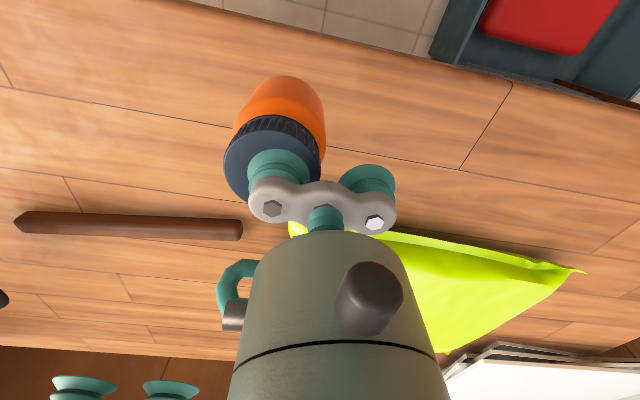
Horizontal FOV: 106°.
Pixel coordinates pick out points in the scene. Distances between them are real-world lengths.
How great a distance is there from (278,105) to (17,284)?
77.2 centimetres

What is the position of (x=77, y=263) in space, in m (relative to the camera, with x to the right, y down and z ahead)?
(-0.475, 0.124, 0.473)

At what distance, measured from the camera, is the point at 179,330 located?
661 mm

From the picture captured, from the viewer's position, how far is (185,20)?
9.19 inches

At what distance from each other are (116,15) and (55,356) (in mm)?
1501

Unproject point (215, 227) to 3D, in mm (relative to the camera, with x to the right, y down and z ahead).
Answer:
(-162, 43, 376)

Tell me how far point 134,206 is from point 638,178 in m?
0.753

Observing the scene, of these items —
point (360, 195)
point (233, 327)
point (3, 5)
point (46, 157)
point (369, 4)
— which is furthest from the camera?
point (369, 4)

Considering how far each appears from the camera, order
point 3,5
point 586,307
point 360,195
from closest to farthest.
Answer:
point 360,195 → point 3,5 → point 586,307

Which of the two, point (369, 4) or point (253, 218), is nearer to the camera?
point (253, 218)

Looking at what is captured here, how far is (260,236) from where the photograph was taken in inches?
16.74

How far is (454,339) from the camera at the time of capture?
1.633ft

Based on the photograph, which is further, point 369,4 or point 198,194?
point 369,4

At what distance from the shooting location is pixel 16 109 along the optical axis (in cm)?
28.6

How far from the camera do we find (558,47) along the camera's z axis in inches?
32.07

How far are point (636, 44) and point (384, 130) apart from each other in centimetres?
113.0

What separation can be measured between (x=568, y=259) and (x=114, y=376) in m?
1.593

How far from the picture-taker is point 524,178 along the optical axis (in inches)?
13.72

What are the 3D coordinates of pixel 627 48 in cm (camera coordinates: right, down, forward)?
(101.6, -50.1, 79.9)

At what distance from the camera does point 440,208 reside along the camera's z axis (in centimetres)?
38.4

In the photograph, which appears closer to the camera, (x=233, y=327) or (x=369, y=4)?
(x=233, y=327)

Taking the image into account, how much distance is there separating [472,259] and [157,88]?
49.6 cm

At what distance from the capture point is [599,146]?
1.040ft
